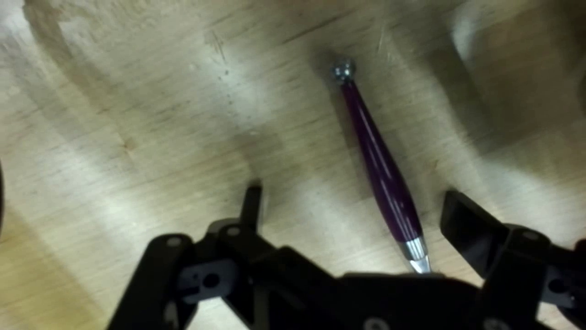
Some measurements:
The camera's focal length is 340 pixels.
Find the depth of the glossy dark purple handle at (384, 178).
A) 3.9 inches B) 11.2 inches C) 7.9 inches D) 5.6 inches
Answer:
D) 5.6 inches
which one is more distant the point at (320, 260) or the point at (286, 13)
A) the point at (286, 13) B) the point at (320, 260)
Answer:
B) the point at (320, 260)
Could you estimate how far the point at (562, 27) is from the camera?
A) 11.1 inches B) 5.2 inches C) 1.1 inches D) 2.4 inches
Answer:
B) 5.2 inches
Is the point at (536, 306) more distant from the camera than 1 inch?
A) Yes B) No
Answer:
A) Yes
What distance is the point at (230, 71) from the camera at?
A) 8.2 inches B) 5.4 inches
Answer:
B) 5.4 inches
